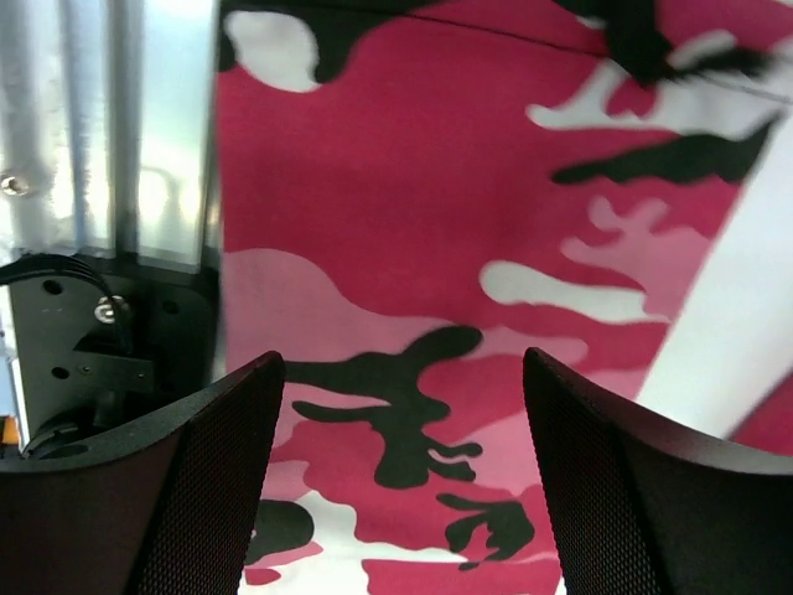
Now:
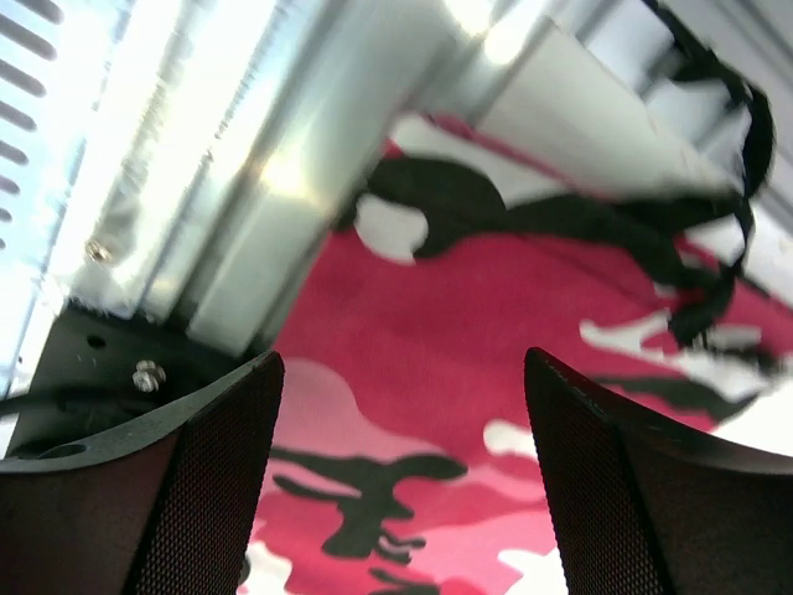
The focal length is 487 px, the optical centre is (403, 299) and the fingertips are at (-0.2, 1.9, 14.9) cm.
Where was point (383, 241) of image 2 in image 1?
[276, 71]
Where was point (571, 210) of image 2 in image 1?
out of view
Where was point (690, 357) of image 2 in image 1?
[669, 105]
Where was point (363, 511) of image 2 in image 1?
[399, 423]
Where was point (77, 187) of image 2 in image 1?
out of view
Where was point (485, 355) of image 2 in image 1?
[444, 186]
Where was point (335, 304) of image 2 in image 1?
[262, 168]
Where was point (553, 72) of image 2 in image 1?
out of view
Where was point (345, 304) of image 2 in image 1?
[272, 165]
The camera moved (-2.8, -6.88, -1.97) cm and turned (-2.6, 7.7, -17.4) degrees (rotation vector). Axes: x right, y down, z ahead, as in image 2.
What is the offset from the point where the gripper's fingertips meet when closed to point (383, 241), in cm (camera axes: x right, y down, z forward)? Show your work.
Same point in image 1: (276, 71)
Lens distortion: small
With the camera's turn undone = (276, 71) rotated by (2.6, -7.7, 17.4) degrees = (284, -5)
Parallax in y = -5 - 241 = -246 px
Pixels from centre = -5 - 299 = -304 px
Depth = (focal length × move down - pixels from centre × move ahead) / parallax = (487 × (-6.88) - (-304) × (-1.97)) / (-246) = (-3350.56 - 598.88) / (-246) = -3949.44 / (-246) = 16.1 cm
Right of the camera = (x - centre x) × depth / focal length = (383 - 403) × 16.1 / 487 = -0.7 cm
Down from the camera = (y - centre y) × depth / focal length = (241 - 299) × 16.1 / 487 = -1.9 cm
Offset = (right, down, depth) - fingertips = (-0.7, -1.9, 16.1) - (-0.2, 1.9, 14.9) = (-0.5, -3.8, 1.2) cm
Between the fingers? no
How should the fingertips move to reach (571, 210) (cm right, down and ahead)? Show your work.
Same point in image 1: out of view, so can't triangulate
Depth ≈ 15.9 cm
Right of the camera = (x - centre x) × depth / focal length = (571 - 403) × 15.9 / 487 = 5.5 cm
Down from the camera = (y - centre y) × depth / focal length = (210 - 299) × 15.9 / 487 = -2.9 cm
Offset = (right, down, depth) - fingertips = (5.5, -2.9, 15.9) - (-0.2, 1.9, 14.9) = (5.7, -4.8, 1.0) cm
Between the fingers? no
